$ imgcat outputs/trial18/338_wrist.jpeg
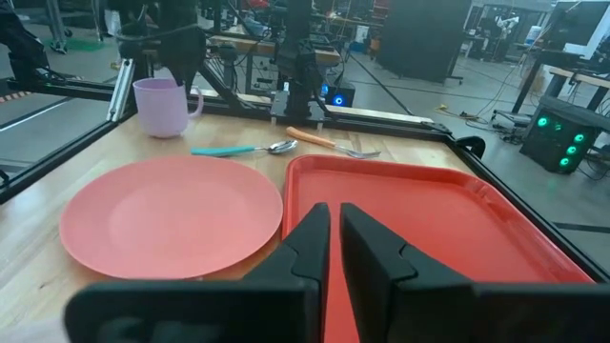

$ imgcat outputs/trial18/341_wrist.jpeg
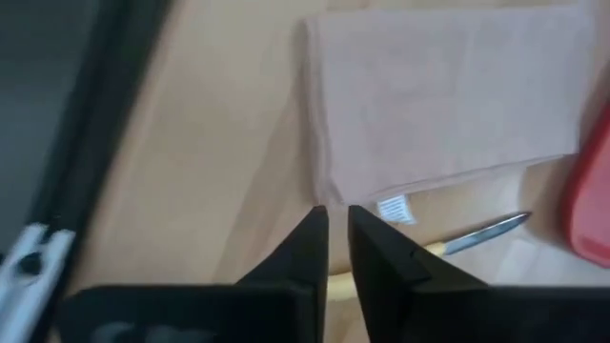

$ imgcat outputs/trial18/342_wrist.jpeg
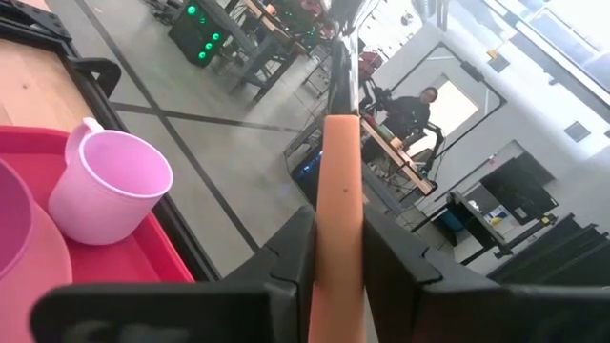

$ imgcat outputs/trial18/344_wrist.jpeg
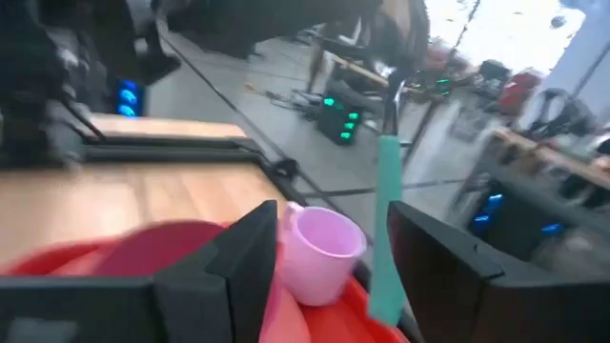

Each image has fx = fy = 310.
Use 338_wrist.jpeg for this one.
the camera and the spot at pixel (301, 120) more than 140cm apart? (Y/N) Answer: N.
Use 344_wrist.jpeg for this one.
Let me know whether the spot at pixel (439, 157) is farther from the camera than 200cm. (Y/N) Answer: Y.
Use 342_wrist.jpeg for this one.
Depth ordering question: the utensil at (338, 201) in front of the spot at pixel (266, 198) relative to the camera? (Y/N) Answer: Y.
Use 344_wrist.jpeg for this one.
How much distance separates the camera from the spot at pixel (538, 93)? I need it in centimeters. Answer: 315.0cm.
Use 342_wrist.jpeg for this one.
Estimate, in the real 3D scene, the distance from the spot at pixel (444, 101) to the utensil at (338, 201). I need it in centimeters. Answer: 372.9cm.
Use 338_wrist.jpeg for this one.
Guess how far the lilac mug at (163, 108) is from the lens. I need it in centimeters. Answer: 53.6cm.
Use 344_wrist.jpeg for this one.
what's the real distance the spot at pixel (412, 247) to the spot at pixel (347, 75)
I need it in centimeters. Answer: 398.6cm.
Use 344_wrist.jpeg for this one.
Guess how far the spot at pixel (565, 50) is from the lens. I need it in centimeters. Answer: 297.8cm.
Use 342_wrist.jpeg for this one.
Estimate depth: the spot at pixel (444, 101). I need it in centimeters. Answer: 340.0cm.
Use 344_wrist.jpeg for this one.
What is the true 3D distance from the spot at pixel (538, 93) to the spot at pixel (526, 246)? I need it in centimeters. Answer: 175.7cm.
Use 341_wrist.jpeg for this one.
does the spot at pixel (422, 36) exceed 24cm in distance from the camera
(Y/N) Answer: N.
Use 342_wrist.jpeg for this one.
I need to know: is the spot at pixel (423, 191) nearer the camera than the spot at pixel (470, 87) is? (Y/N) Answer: Y.
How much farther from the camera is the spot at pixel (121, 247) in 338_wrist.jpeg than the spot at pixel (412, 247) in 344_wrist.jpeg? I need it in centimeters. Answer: 23.1cm.
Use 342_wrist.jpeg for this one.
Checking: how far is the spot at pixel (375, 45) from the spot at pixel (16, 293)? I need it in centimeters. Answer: 405.5cm.
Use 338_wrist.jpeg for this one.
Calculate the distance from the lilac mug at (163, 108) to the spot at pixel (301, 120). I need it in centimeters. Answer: 29.3cm.
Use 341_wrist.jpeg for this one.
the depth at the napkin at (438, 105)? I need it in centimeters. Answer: 20.9cm.
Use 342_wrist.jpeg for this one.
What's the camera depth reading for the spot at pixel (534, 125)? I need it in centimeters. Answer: 353.5cm.
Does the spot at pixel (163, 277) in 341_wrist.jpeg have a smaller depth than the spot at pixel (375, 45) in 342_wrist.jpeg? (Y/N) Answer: Y.
